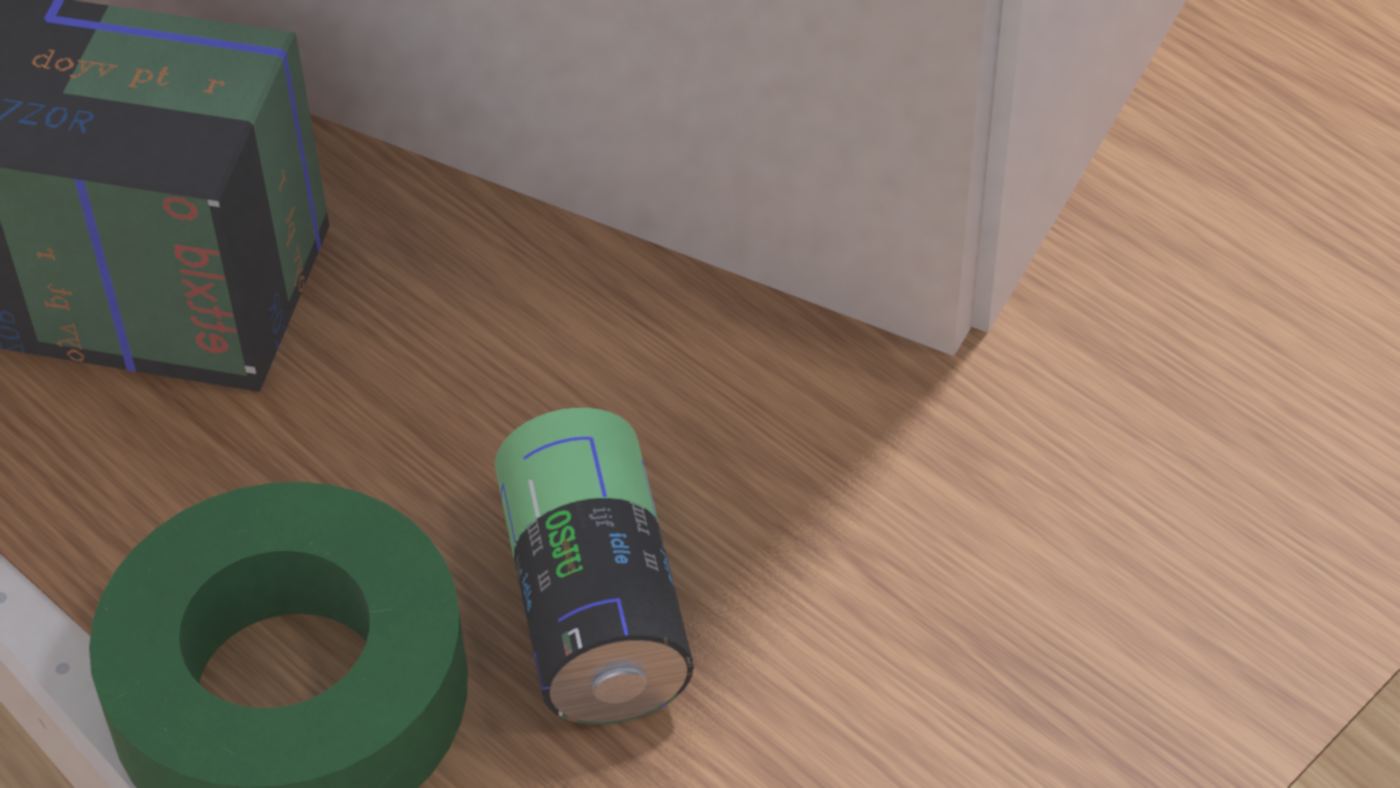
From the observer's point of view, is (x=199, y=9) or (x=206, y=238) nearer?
(x=206, y=238)

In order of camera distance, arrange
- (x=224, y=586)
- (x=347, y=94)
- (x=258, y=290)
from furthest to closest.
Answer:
(x=347, y=94)
(x=258, y=290)
(x=224, y=586)

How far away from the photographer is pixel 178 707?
44.6cm

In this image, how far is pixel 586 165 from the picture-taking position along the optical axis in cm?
52.9

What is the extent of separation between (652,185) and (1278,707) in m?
0.155

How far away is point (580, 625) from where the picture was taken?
448 mm

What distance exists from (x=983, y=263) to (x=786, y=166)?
0.136 ft

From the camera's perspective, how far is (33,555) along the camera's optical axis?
49.0 cm

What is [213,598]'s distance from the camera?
467mm

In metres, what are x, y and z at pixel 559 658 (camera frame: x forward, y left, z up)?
(0.448, 0.023, -0.044)

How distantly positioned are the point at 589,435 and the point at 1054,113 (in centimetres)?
10.9

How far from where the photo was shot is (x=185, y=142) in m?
0.480

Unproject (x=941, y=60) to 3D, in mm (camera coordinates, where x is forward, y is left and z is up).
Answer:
(461, -41, 57)

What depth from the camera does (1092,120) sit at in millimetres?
537

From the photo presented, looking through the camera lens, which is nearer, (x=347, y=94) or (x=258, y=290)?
(x=258, y=290)

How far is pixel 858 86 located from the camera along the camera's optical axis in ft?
1.561

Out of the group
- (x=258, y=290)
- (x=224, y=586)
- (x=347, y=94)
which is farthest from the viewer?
(x=347, y=94)

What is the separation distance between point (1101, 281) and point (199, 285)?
0.173 meters

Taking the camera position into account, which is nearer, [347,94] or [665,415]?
[665,415]

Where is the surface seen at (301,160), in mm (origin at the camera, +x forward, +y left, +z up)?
(515, 76, 44)

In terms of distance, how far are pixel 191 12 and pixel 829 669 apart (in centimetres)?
19.7

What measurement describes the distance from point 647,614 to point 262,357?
0.105 meters

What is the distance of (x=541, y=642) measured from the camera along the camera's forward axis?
45.3cm
